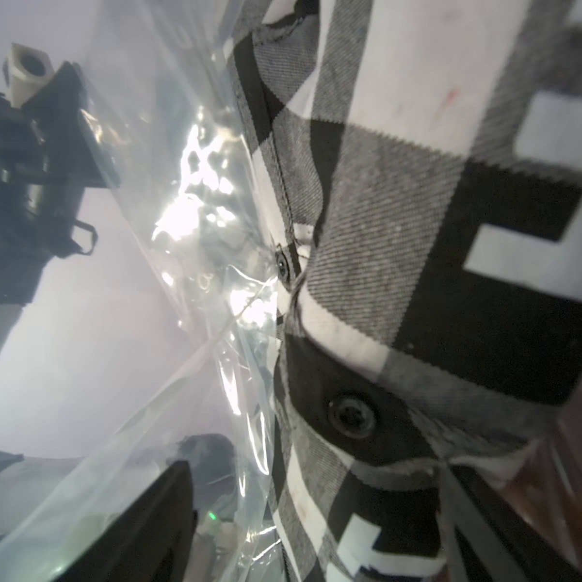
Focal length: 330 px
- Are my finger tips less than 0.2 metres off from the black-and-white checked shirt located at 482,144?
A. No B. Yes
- B.
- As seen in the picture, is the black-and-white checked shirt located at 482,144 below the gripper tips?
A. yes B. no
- B.
